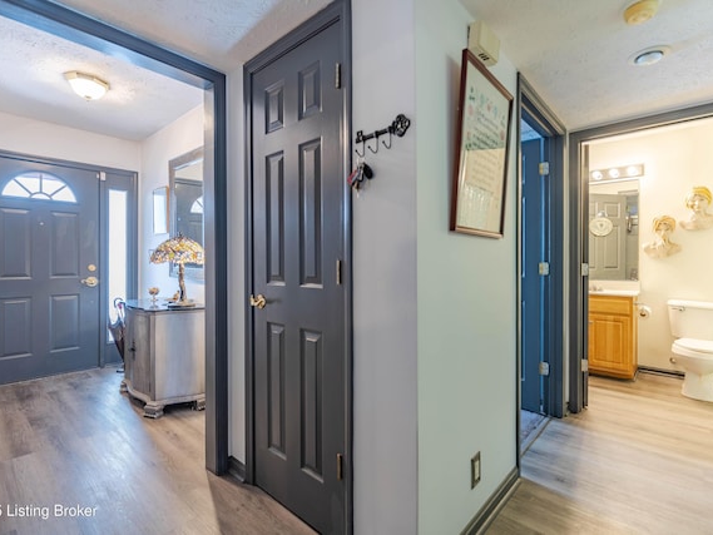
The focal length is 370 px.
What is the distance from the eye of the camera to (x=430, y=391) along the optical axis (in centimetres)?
132

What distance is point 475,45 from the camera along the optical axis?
1486 millimetres

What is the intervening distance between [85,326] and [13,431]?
5.13ft

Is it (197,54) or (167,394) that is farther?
(167,394)

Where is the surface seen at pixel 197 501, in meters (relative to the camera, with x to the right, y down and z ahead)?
(-0.78, 1.15, 1.81)

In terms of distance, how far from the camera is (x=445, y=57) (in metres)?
1.40

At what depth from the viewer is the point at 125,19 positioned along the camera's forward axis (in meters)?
1.64

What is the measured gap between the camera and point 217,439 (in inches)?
81.5

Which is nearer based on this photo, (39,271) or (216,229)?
(216,229)

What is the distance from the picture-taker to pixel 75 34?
161 centimetres

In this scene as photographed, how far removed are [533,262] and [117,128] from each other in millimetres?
4146

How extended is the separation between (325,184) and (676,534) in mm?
2163

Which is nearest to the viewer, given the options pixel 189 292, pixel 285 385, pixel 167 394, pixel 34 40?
pixel 285 385

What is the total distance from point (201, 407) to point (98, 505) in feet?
3.90

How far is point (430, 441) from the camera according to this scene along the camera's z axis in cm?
132

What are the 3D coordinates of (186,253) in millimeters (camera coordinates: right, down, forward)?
(-1361, -109, 2951)

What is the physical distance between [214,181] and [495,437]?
199 centimetres

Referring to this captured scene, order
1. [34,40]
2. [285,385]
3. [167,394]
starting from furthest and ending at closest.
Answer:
[167,394] → [34,40] → [285,385]

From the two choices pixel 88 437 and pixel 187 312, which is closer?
pixel 88 437

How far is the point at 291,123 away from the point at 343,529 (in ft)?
5.80

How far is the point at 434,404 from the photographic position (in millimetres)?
1340

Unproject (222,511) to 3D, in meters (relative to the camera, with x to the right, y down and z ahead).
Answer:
(-0.63, 1.15, 1.75)

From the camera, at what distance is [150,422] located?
106 inches
